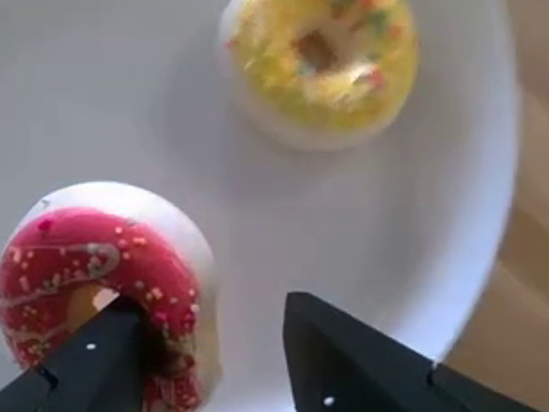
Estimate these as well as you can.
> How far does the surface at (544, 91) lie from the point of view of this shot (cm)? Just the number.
17.8
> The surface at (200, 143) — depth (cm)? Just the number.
14.9
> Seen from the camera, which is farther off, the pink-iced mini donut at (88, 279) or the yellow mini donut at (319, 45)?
yellow mini donut
